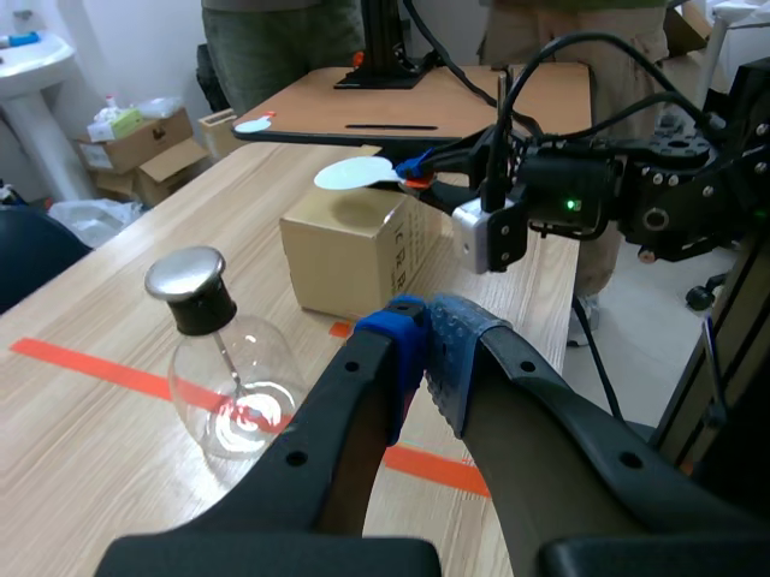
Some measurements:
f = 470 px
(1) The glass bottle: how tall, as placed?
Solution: 15.4 cm.
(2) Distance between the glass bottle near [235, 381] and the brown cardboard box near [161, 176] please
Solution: 202.9 cm.
